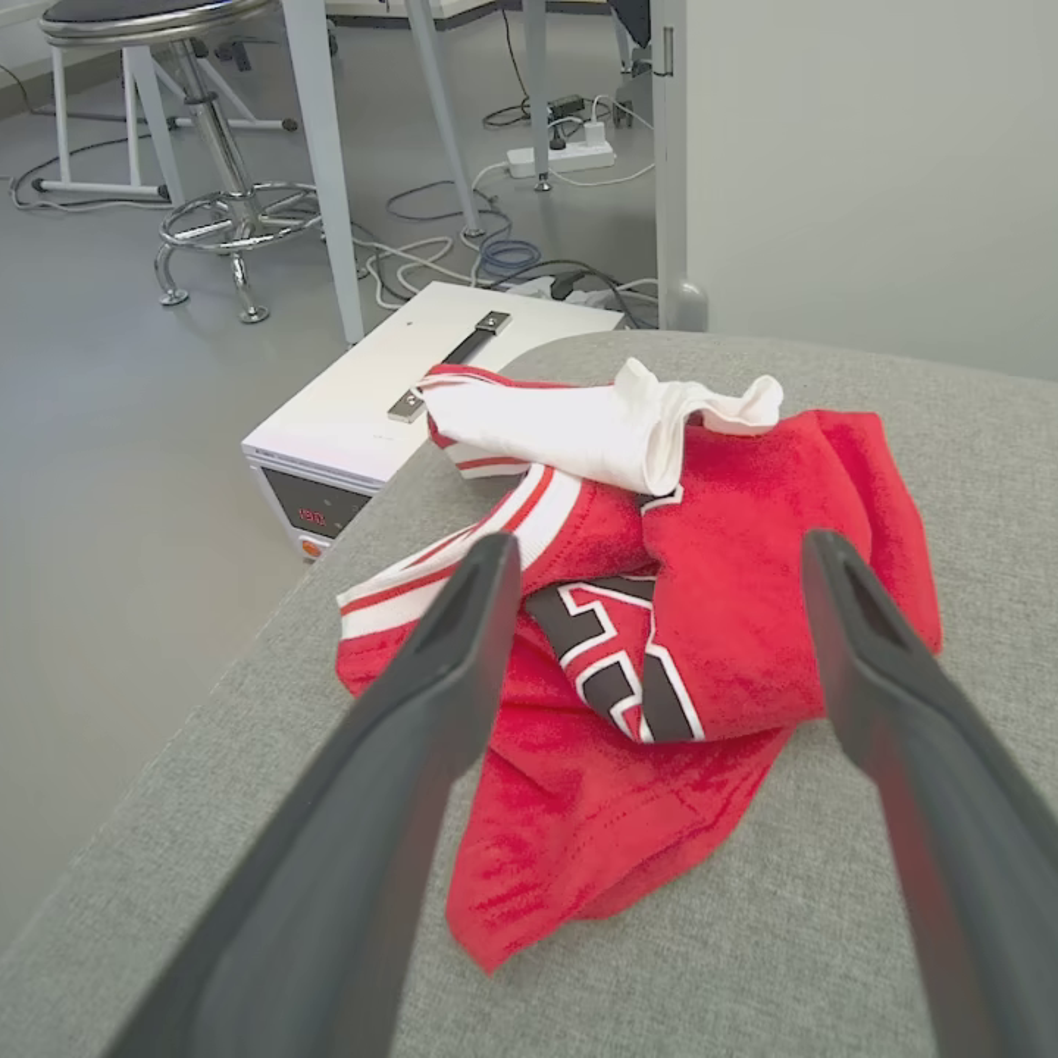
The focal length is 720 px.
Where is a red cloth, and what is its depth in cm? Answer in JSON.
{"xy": [641, 732], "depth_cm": 19.2}
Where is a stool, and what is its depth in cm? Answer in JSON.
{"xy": [237, 218], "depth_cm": 121.8}
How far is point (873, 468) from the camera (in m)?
0.236
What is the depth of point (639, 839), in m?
0.187
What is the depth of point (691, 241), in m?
0.668
